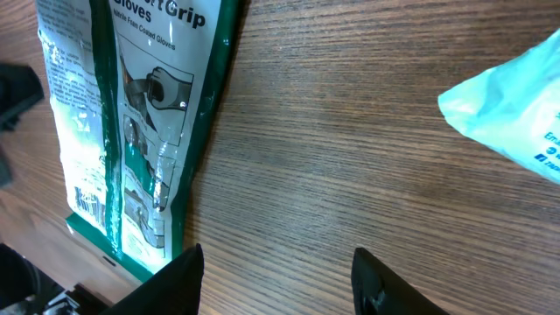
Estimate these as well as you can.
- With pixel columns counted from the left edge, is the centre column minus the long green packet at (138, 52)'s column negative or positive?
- Positive.
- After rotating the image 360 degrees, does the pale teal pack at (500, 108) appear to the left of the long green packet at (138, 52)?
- No.
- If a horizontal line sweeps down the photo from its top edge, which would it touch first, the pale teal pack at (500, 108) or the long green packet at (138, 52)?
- The long green packet.
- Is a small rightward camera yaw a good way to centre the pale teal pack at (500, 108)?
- Yes.
